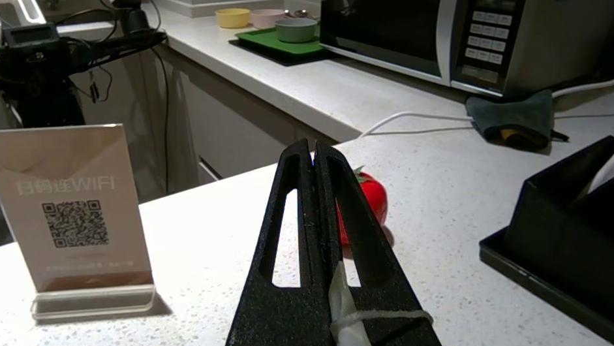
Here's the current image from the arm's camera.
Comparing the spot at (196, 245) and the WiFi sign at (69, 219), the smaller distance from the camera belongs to the WiFi sign at (69, 219).
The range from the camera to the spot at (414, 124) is 67.6 centimetres.
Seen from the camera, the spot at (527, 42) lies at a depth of 66.2 centimetres.
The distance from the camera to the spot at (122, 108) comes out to 152.9 centimetres.
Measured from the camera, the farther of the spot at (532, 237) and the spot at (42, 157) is the spot at (532, 237).
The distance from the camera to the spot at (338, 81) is 86.5 centimetres.
